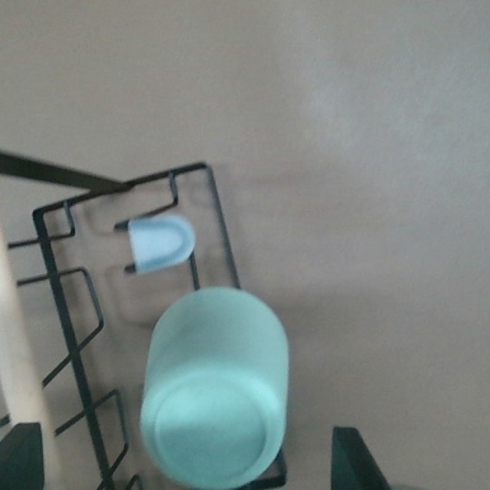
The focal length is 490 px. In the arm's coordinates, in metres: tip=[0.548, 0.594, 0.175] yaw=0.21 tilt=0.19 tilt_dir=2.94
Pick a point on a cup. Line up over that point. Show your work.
Cup: at (215, 390)
Where the gripper would land: (205, 413)
Error right in the picture ≈ 0.004 m
Error up in the picture ≈ 0.009 m
Picture right, in the arm's axes = (cos(yaw), sin(yaw)) = (cos(0.21), sin(0.21)) = (0.978, 0.208)
Picture up, in the arm's axes = (-sin(yaw), cos(yaw)) = (-0.208, 0.978)
Move = error right × picture right + error up × picture up = 0.004 × (0.978, 0.208) + 0.009 × (-0.208, 0.978) = (0.002, 0.010) m
New position = tip + move = (0.548, 0.594) + (0.002, 0.010) = (0.550, 0.604) m
Distance to move = √(0.002² + 0.010²) = 0.010 m
Lined up before moving (within 0.02 m)? 0.010 < 0.02, so yes
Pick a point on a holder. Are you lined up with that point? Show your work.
Holder: at (60, 287)
Where the gripper would land: (205, 413)
Error right in the picture ≈ -0.136 m
Error up in the picture ≈ 0.033 m
Picture right, in the arm's axes = (cos(yaw), sin(yaw)) = (cos(0.21), sin(0.21)) = (0.978, 0.208)
Picture up, in the arm's axes = (-sin(yaw), cos(yaw)) = (-0.208, 0.978)
Move = error right × picture right + error up × picture up = -0.136 × (0.978, 0.208) + 0.033 × (-0.208, 0.978) = (-0.140, 0.004) m
New position = tip + move = (0.548, 0.594) + (-0.140, 0.004) = (0.408, 0.598) m
Distance to move = √((-0.140)² + 0.004²) = 0.140 m
Lined up (within 0.02 m)? 0.140 ≥ 0.02, so no
